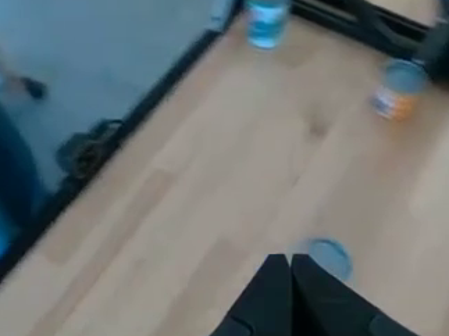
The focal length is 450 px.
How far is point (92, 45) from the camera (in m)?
1.871
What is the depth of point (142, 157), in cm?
63.1
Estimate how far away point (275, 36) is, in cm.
71.7
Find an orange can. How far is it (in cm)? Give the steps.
Position in the image: (395, 99)
Edge pixels: (386, 116), (413, 63)
Apparent span = sqrt((413 - 386)^2 + (116 - 63)^2) = 59 px
Actual span ≈ 8.2 cm
Depth = focal length * actual span / apparent span = 450 * 8.2 / 59 = 62.5 cm
